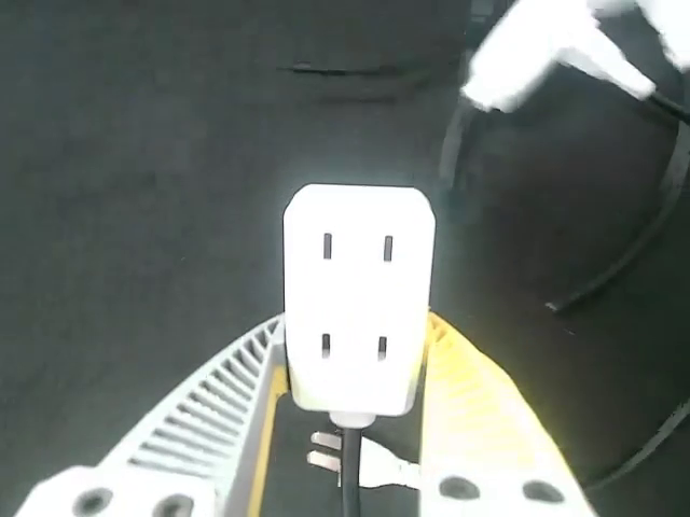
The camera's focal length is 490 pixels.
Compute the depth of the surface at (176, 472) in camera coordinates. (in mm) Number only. 76
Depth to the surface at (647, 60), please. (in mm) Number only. 225
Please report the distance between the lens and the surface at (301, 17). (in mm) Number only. 254
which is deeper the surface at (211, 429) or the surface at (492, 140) surface at (492, 140)
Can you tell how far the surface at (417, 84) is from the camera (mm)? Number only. 239
